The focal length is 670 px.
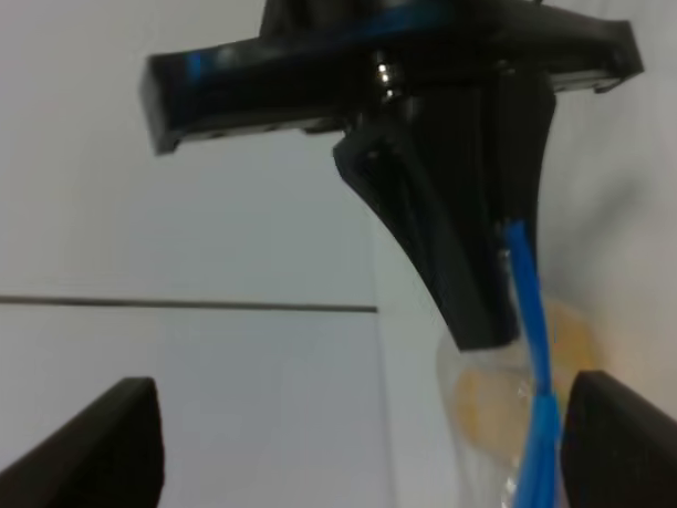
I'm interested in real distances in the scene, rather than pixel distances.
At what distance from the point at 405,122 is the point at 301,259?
458mm

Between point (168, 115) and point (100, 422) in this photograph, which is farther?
point (168, 115)

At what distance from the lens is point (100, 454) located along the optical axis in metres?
0.10

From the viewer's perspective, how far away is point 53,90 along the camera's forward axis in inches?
24.15

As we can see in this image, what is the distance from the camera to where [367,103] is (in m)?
0.19

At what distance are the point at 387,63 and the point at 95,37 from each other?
20.32 inches

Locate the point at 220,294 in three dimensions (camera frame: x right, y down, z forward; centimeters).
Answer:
(-11.0, 3.8, 63.1)

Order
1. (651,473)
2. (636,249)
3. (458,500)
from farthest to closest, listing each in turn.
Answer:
(458,500) → (636,249) → (651,473)

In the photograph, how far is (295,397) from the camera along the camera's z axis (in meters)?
0.61

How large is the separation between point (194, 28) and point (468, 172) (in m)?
0.51

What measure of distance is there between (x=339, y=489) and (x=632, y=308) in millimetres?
343

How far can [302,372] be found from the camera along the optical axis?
61.9cm

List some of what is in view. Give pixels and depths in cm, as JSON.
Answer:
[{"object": "strip", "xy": [539, 355], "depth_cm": 21.9}]

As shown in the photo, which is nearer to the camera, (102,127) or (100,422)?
(100,422)

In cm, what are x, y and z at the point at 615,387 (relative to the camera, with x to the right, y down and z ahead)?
(4.6, 2.2, 11.1)

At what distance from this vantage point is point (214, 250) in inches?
24.88

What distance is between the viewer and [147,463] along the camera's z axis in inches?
4.51

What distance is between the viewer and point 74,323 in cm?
60.1
